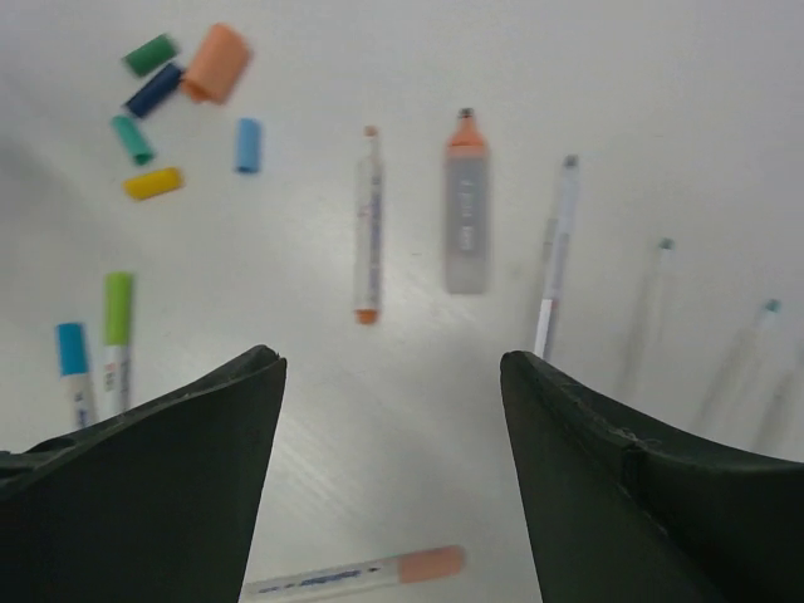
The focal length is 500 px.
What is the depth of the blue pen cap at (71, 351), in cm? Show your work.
Real span: about 2.9 cm
Endpoints: (68, 324), (75, 373)
Apparent span = sqrt((75 - 68)^2 + (373 - 324)^2) = 49 px
Distance from the camera = focal length * real span / apparent span = 500 * 2.9 / 49 = 29.6 cm
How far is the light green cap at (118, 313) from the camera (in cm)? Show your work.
Real span: about 4.1 cm
Endpoints: (118, 345), (119, 273)
Apparent span = sqrt((119 - 118)^2 + (345 - 273)^2) = 72 px
Distance from the camera = focal length * real span / apparent span = 500 * 4.1 / 72 = 28.5 cm
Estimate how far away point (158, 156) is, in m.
0.295
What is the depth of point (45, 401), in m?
0.284
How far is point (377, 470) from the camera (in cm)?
26.3
